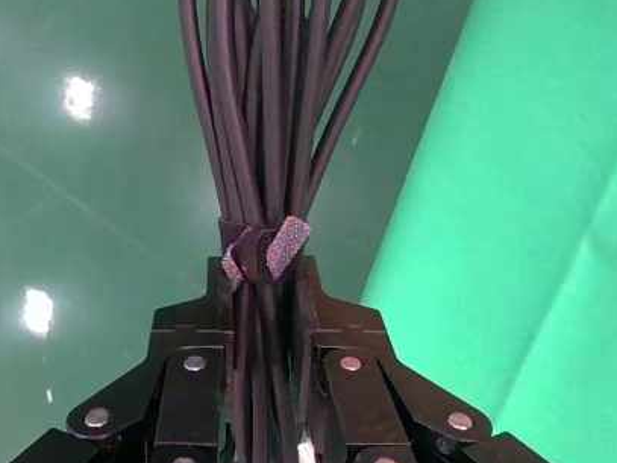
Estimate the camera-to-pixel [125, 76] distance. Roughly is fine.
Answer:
60 centimetres
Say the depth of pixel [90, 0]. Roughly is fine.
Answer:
62 centimetres
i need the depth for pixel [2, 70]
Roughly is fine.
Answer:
72 centimetres
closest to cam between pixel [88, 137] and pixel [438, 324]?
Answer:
pixel [438, 324]
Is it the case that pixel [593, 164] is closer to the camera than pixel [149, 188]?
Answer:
yes
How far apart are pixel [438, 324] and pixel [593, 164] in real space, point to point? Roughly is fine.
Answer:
14 centimetres
